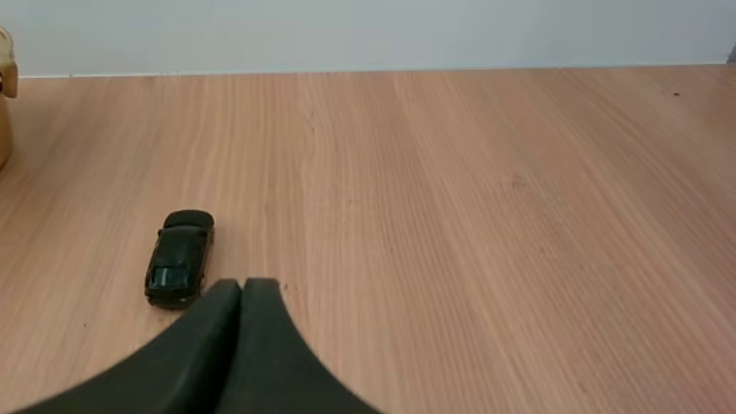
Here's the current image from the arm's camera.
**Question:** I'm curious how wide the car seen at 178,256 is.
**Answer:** 27 millimetres

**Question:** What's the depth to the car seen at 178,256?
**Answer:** 272 millimetres

